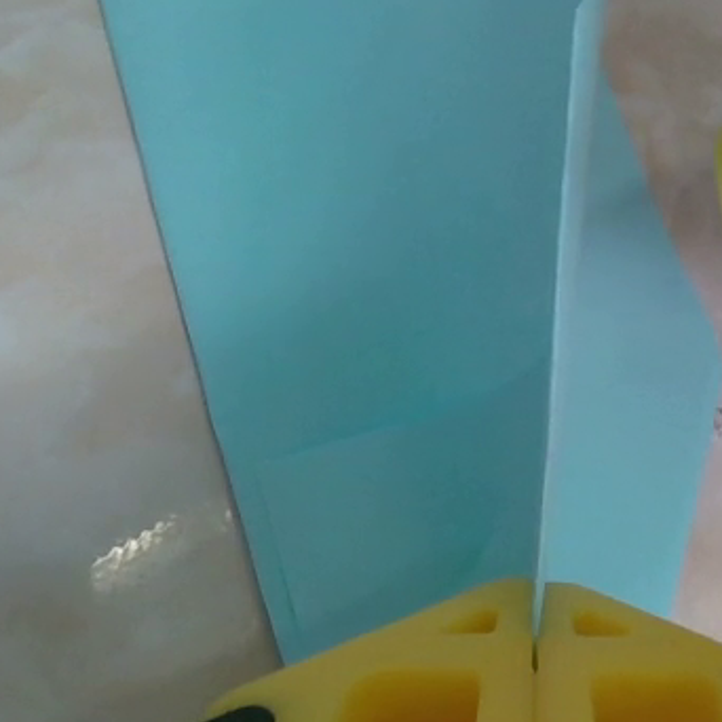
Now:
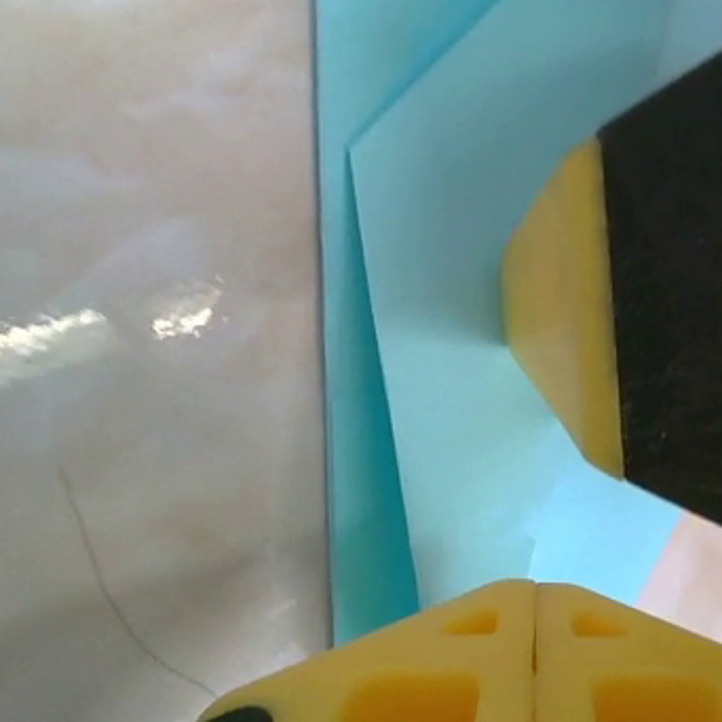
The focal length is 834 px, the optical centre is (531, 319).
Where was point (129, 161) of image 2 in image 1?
out of view
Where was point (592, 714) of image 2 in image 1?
on the gripper
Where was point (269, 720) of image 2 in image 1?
on the gripper
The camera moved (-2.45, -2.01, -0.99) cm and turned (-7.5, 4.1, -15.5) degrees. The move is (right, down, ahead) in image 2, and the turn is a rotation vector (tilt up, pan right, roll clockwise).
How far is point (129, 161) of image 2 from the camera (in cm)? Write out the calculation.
In image 1: out of view, so can't triangulate
Depth: about 9.7 cm
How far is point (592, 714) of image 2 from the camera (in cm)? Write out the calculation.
In image 1: it moves with the camera, so can't triangulate
Depth: about 6.4 cm
